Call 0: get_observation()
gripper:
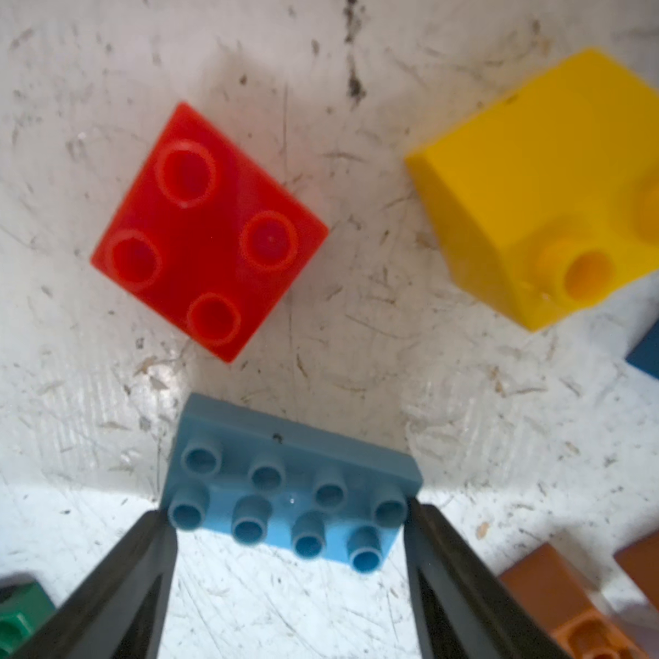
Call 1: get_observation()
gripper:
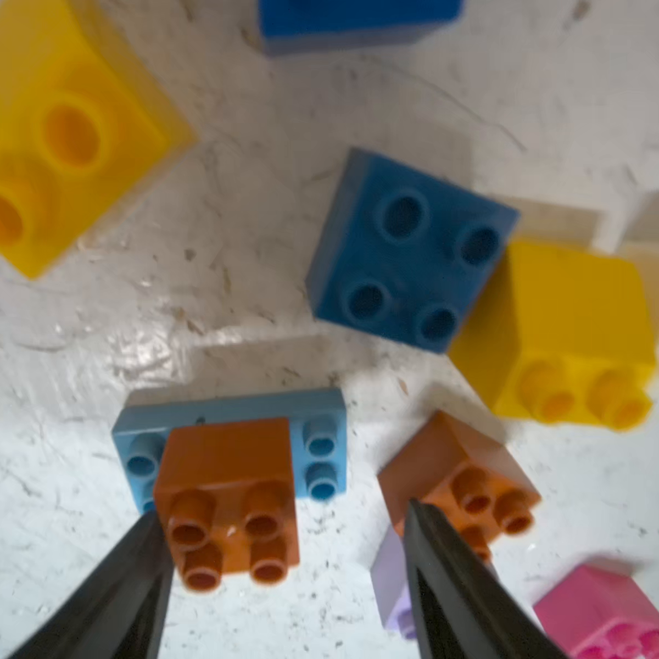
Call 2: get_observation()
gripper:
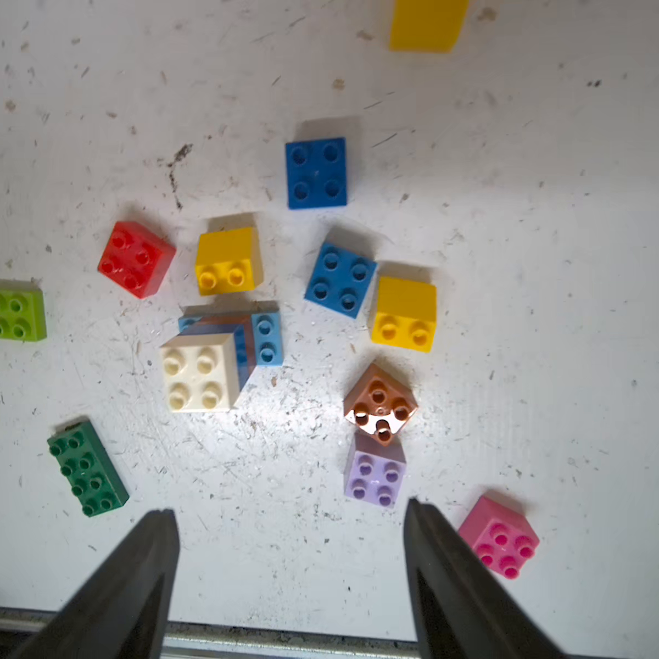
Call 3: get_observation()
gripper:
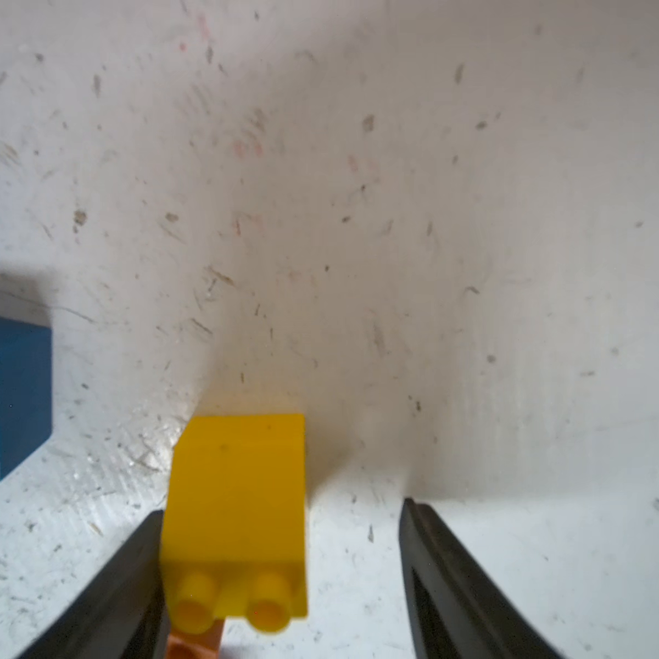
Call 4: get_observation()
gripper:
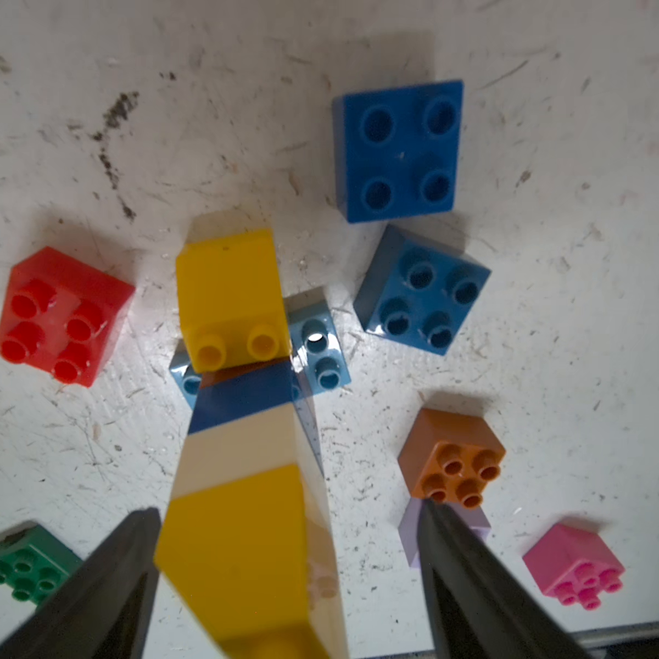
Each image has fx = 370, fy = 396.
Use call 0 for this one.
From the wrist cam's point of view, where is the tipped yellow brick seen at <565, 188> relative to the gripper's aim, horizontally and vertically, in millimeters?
right 44 millimetres / up 79 millimetres
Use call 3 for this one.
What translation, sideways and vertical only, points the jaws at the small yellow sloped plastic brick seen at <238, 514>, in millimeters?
left 10 millimetres / up 21 millimetres
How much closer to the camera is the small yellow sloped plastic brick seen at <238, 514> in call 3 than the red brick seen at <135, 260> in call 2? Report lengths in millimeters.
136 millimetres
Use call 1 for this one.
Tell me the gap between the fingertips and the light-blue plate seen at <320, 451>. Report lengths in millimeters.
approx. 21 millimetres
